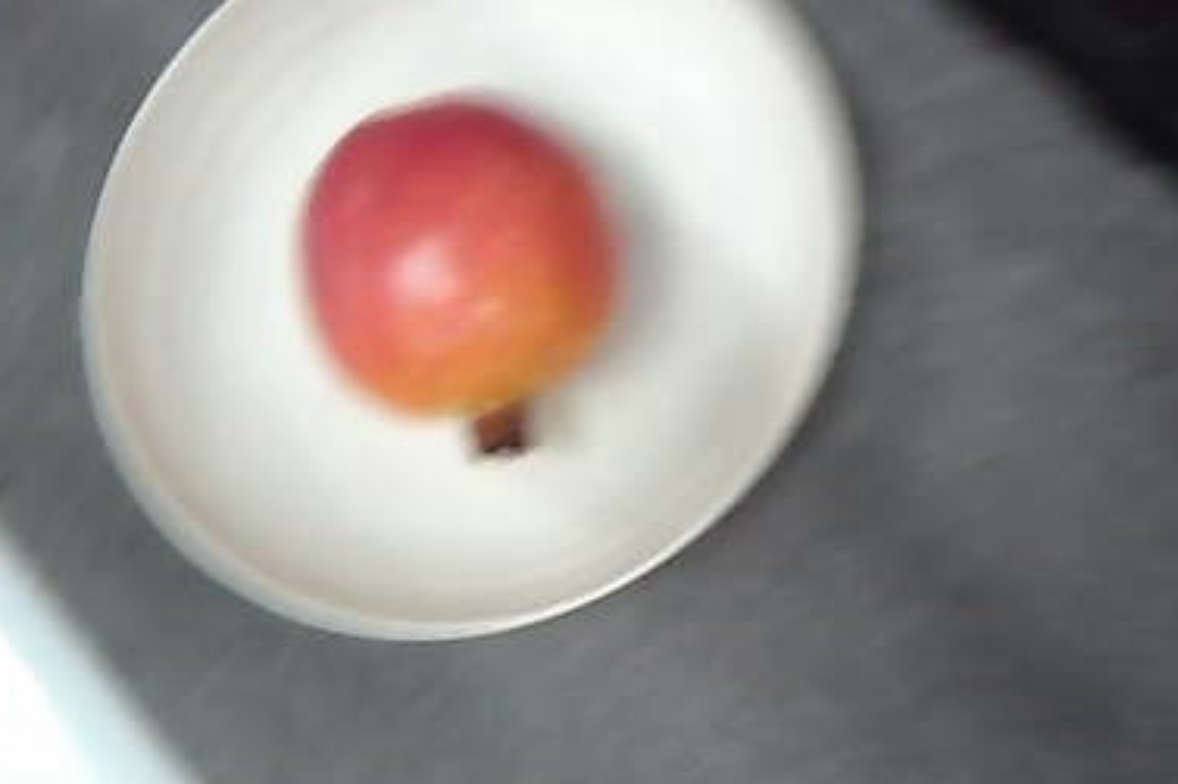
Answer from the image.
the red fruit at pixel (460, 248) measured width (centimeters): 7.6
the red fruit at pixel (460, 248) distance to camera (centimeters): 31.8
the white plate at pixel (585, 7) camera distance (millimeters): 395
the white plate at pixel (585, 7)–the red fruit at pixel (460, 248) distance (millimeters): 116
